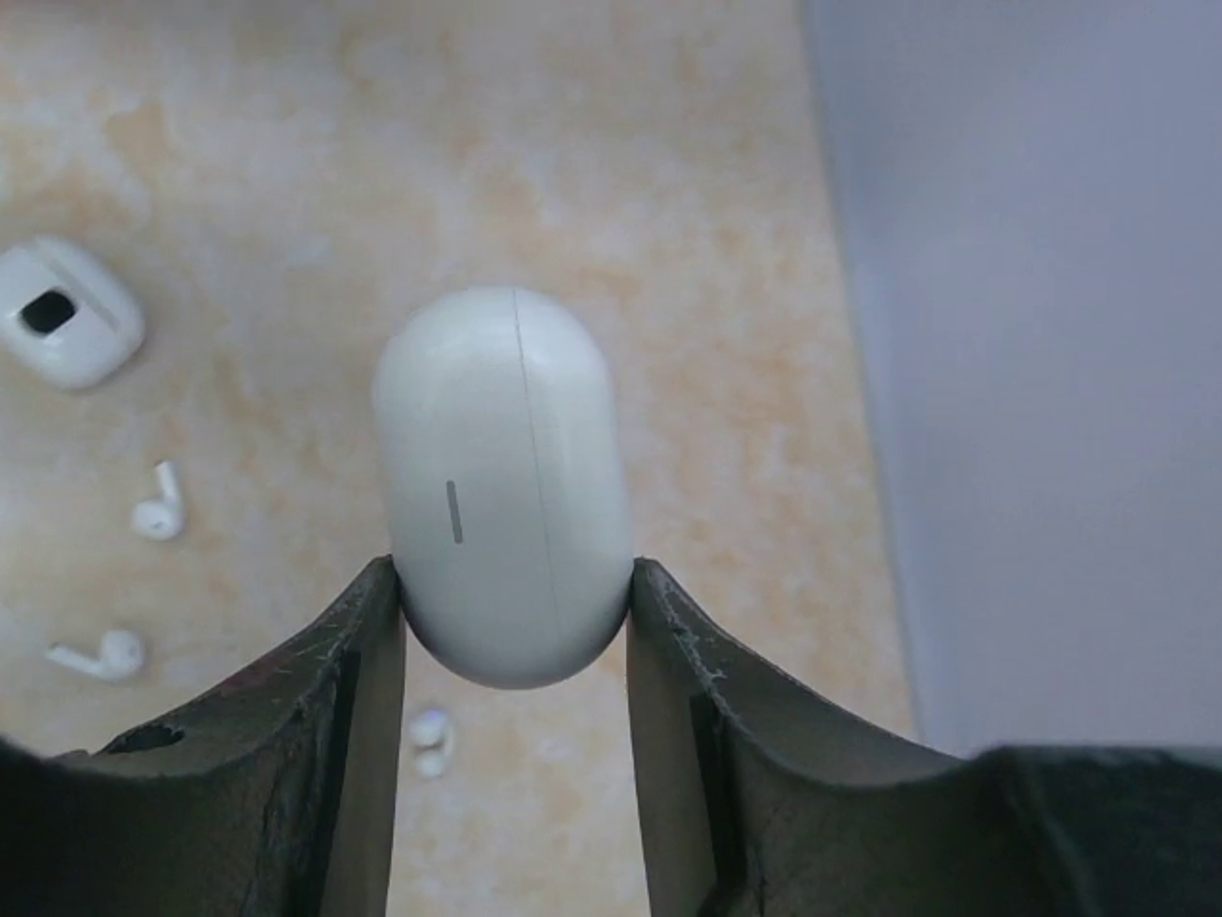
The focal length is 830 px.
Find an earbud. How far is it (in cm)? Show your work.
Position in the image: (159, 514)
Edge pixels: (147, 538), (177, 483)
Span in the image = √((177 − 147)² + (538 − 483)²) = 63 px
True span ≈ 2.4 cm
Distance from the camera = focal length × true span / span in the image = 830 × 2.4 / 63 = 31.6 cm
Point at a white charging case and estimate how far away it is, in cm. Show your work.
Position in the image: (495, 411)
Edge pixels: (480, 288), (530, 686)
Span in the image = √((530 − 480)² + (686 − 288)²) = 401 px
True span ≈ 6.4 cm
Distance from the camera = focal length × true span / span in the image = 830 × 6.4 / 401 = 13.2 cm
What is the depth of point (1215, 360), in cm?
44.2
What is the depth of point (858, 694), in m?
0.535
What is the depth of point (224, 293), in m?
0.350
